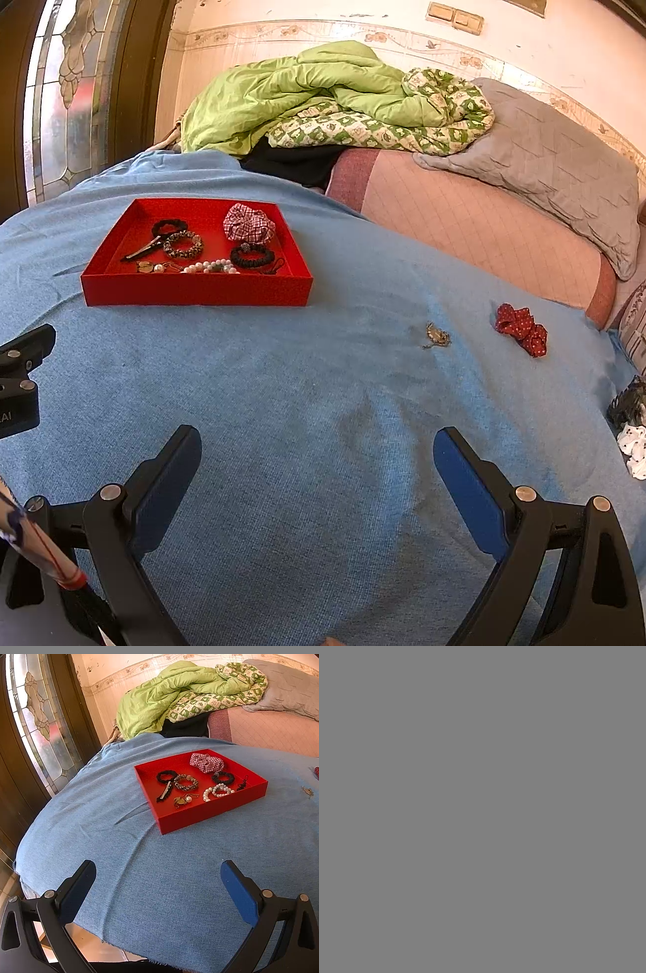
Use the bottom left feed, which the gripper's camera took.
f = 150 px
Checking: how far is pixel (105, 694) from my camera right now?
84.6cm.
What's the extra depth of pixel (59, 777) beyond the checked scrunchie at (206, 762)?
Pixel (59, 777) sits 48.0cm further back.
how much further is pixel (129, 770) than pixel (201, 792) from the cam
About 14.1cm further away.
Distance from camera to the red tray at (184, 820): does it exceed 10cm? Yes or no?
yes
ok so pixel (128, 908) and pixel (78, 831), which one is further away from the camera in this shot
Pixel (78, 831) is the more distant one.
